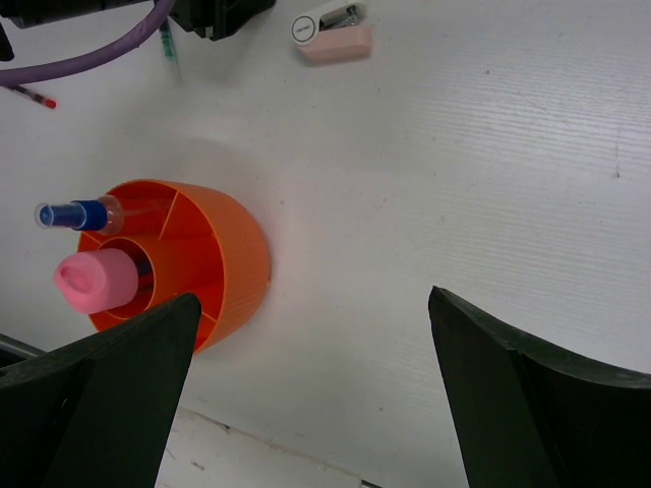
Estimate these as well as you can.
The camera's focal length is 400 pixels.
After spinning the image a half circle, would the orange tray at (206, 251) lie right or left of centre? Format: JSON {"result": "right"}
With pixel x increasing to the right, is the image centre's x minus the orange tray at (206, 251)'s x-coordinate negative or positive? Format: JSON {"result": "positive"}
